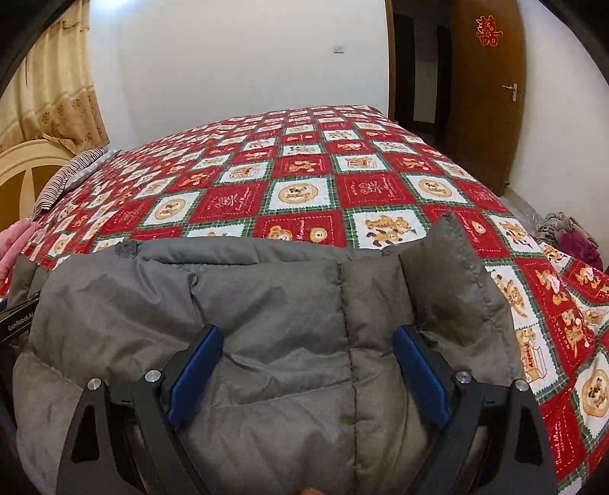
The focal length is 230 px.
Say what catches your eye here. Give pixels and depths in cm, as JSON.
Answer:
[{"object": "puffy grey jacket", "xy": [266, 304], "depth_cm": 12.7}, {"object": "bed", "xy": [304, 179], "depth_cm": 31.5}]

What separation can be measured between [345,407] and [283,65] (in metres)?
2.066

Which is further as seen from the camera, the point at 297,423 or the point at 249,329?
the point at 249,329

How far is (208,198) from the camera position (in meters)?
0.303

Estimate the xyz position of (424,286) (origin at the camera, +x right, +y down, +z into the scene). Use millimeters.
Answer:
(65, 13, 117)

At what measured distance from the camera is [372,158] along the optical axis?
1.171 ft

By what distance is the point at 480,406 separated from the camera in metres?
0.046

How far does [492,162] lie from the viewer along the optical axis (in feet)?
4.498

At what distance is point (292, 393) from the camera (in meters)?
0.102

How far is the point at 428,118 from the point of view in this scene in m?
2.880

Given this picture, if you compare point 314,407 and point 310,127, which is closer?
point 314,407

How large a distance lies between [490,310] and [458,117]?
2.536 metres

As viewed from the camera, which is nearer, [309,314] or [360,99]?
[309,314]

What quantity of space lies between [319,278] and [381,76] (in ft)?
6.925

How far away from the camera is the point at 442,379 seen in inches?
2.51

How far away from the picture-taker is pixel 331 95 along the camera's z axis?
155.5 centimetres

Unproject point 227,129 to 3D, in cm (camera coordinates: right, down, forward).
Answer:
(-29.6, -49.4, 73.2)

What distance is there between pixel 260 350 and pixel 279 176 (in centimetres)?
27.8
